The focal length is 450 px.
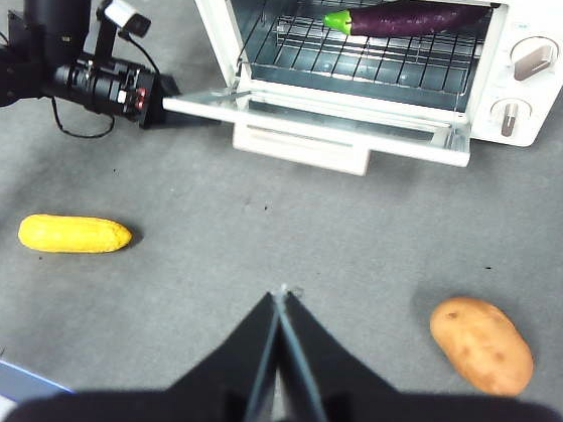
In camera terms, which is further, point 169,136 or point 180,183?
point 169,136

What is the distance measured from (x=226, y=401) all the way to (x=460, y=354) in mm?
379

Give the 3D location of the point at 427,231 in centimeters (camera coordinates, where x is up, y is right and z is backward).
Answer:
(-2.2, 15.9, -49.4)

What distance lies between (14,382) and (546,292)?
1.815 feet

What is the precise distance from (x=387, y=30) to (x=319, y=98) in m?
0.109

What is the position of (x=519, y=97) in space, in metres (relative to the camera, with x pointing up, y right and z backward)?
(0.108, 0.226, -0.435)

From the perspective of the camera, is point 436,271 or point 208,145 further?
point 208,145

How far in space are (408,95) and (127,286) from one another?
39.6 cm

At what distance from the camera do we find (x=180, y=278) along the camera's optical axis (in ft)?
1.678

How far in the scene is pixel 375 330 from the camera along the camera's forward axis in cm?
45.2

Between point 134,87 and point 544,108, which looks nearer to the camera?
point 544,108

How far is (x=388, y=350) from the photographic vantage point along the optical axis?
17.37 inches

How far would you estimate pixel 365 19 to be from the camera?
541 millimetres

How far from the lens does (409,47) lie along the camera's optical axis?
559 mm

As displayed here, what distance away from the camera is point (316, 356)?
0.091 m

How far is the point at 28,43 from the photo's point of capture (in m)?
0.441

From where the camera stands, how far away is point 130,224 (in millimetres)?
555

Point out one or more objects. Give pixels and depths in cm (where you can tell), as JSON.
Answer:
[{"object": "potato", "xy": [481, 344], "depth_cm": 37.9}, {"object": "eggplant", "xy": [409, 17], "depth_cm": 50.4}, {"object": "table", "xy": [254, 248], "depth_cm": 51.5}, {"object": "wire rack", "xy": [354, 50]}]
